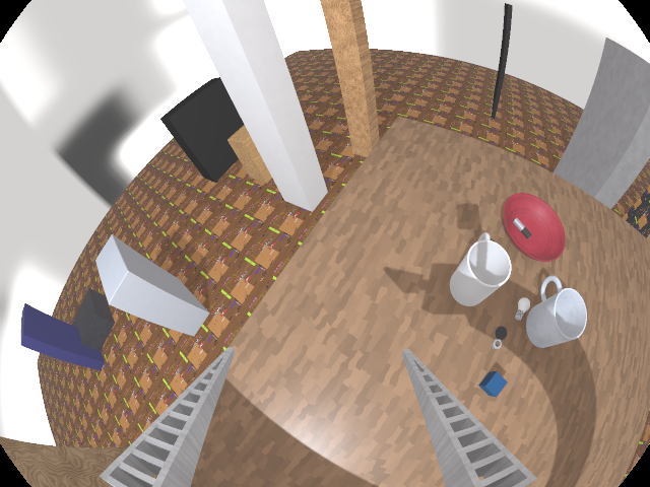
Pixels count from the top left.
tool tip to the block along axis ... 7.5 cm.
tool-frame move to the nut ... Right 29.9 cm, down 14.2 cm, forward 13.0 cm.
fingertip-to-mug located at (484, 268) lateral offset ... Right 28.6 cm.
lateral correction for the coin ... Right.
fingertip proximity the spot at pixel (528, 412) or the spot at pixel (480, 418) ... The spot at pixel (480, 418).
fingers to the bulb forward along the gripper's axis ... 14.7 cm.
measured fingertip distance to the spot at pixel (308, 250) ... 35.1 cm.
